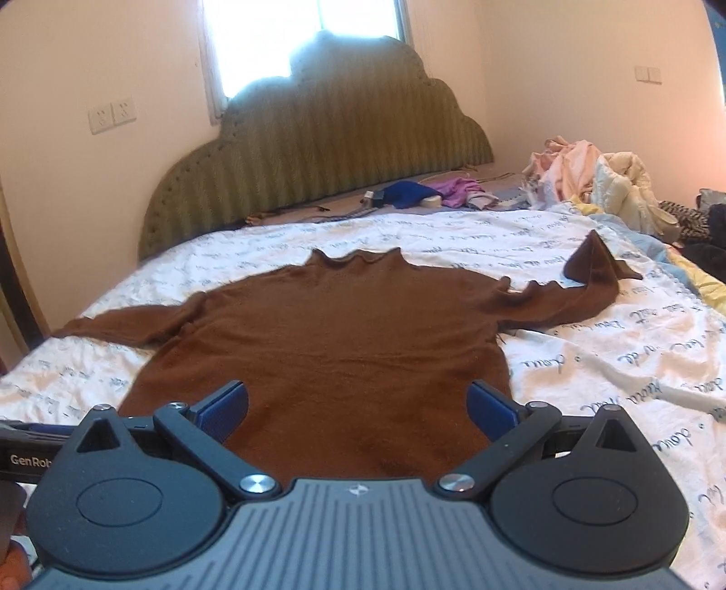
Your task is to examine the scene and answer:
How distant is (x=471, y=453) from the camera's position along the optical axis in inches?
9.02

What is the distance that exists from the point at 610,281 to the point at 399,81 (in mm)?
1539

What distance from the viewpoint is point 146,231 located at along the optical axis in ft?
3.249

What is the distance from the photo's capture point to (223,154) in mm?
1076

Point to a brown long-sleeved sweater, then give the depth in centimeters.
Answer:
(335, 336), 39.8 centimeters

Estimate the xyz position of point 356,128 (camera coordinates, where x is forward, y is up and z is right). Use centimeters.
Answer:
(138.6, 79.4, -0.6)

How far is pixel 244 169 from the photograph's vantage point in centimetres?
114.5

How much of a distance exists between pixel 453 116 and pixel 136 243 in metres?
1.789

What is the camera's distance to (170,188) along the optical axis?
3.279 ft

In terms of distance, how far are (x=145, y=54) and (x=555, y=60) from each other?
2.183m

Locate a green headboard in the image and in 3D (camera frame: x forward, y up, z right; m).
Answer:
(318, 149), at (1.306, 0.647, -0.164)

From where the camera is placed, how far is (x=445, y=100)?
5.496ft

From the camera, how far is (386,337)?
0.386 meters

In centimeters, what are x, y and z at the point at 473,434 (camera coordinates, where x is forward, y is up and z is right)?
(24.5, -10.2, 9.2)

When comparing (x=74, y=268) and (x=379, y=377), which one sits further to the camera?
(x=74, y=268)

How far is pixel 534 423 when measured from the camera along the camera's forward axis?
0.078 meters

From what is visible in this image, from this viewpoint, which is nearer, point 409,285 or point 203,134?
point 409,285

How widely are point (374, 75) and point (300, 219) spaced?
2.834 feet

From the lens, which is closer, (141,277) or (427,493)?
(427,493)
